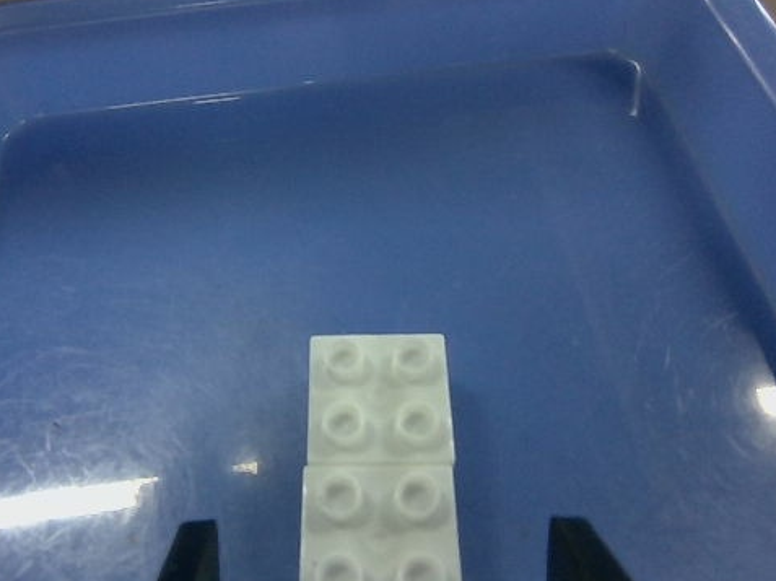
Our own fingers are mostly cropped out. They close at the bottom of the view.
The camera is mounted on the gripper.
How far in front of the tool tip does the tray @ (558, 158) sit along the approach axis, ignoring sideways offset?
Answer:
8.7 cm
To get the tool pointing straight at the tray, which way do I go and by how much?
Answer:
right by 6.1 cm, up by 8.7 cm
